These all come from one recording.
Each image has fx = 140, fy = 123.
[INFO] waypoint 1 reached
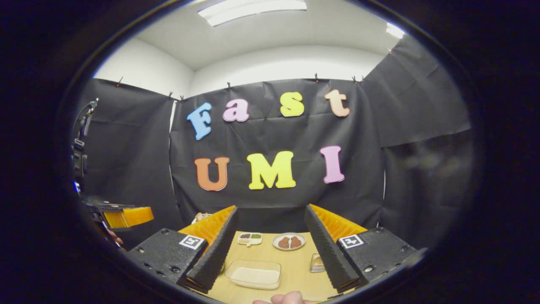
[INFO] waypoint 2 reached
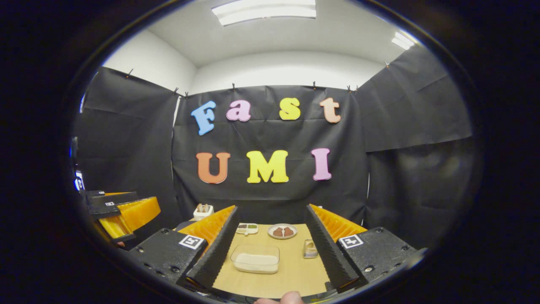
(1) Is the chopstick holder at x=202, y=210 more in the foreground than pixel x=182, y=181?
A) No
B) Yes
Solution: B
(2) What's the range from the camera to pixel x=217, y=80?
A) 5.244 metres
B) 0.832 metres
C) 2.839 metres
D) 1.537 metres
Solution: D
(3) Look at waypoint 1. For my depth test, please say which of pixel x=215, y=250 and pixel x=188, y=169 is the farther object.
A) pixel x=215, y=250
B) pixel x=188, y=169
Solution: B
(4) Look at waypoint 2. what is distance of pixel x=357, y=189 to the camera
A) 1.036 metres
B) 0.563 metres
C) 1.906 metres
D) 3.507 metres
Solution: A
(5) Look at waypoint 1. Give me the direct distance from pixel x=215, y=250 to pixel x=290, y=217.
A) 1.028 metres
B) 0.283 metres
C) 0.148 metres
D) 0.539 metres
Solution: A
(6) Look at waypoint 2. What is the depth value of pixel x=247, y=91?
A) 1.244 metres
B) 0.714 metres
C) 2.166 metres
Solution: A
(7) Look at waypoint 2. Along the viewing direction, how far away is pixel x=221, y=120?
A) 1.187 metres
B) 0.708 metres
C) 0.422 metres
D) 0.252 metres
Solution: A
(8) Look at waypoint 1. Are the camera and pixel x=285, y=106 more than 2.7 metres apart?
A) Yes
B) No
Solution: B
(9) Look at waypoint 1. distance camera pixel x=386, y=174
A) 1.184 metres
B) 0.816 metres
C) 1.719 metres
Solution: B
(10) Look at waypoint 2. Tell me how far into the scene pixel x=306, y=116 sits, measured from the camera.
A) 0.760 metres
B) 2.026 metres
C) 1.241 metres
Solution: C
